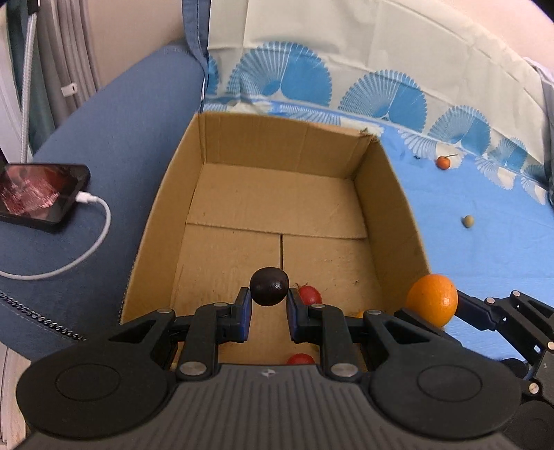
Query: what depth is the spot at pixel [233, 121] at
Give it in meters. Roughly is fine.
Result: about 0.36 meters
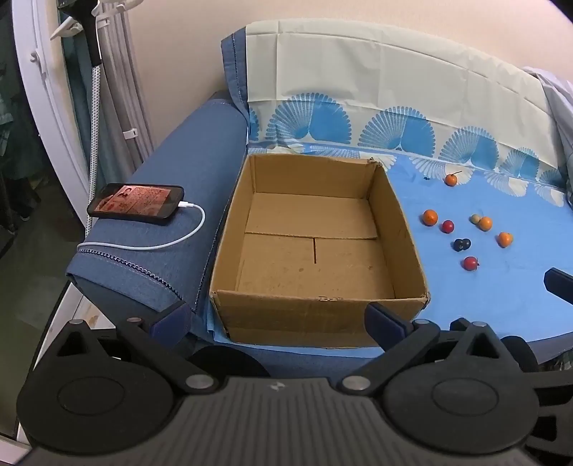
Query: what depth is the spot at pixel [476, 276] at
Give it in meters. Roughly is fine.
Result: about 0.46 meters
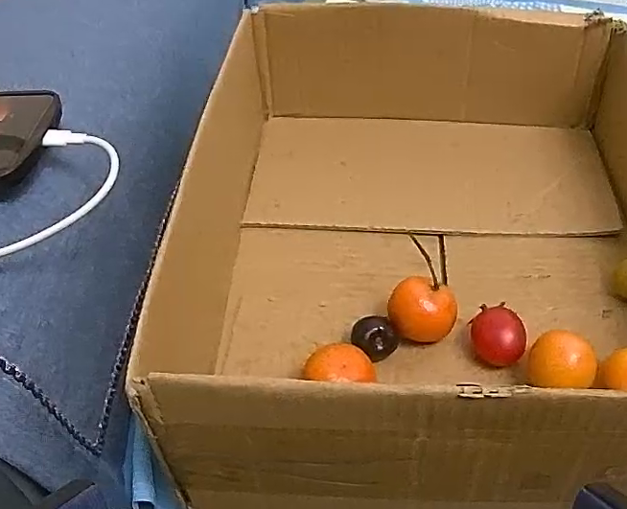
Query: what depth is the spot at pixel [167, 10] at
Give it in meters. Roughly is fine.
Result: about 0.53 meters
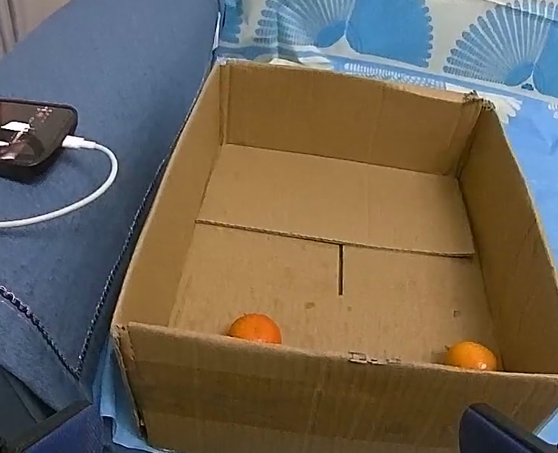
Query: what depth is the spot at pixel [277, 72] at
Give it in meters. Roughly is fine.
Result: about 0.54 meters
